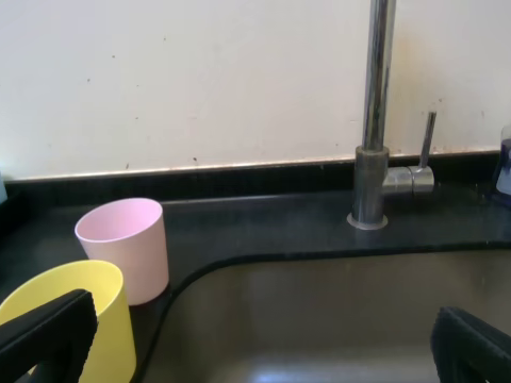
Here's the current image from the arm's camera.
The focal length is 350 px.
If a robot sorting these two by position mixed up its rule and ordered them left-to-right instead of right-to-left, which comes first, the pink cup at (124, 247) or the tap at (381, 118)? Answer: the pink cup
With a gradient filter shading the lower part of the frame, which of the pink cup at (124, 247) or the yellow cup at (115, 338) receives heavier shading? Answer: the yellow cup
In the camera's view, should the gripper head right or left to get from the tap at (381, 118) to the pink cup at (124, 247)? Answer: left
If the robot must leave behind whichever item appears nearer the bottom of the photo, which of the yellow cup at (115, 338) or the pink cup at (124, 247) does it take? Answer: the pink cup
